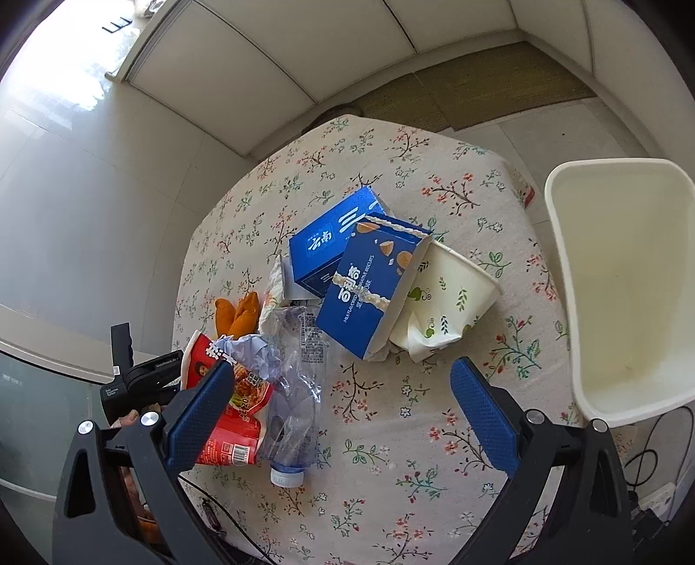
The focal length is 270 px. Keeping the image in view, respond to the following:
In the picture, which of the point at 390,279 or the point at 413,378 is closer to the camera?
the point at 390,279

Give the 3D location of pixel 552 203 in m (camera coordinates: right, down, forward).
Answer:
(0.174, -0.070, 0.162)

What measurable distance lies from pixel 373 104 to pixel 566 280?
849 mm

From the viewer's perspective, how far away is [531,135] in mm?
421

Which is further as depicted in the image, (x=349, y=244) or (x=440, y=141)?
(x=440, y=141)

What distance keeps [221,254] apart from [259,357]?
22.6cm

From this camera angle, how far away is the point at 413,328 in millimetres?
180

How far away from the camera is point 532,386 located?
0.472ft

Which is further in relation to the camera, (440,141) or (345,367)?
(440,141)

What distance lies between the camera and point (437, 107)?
0.591 m

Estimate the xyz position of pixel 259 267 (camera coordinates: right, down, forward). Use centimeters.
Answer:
(-11.2, -2.8, 35.1)

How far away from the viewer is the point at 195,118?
0.748 metres

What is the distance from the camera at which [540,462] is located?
0.043 meters

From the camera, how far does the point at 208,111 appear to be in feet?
2.412

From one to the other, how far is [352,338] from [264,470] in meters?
0.211

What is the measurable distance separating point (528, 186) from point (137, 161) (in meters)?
0.950

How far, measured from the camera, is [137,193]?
1.870 feet

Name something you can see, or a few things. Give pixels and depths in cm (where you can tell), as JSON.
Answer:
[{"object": "crushed clear bottle", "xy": [295, 391]}, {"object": "paper cup", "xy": [447, 300], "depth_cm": 17.0}]
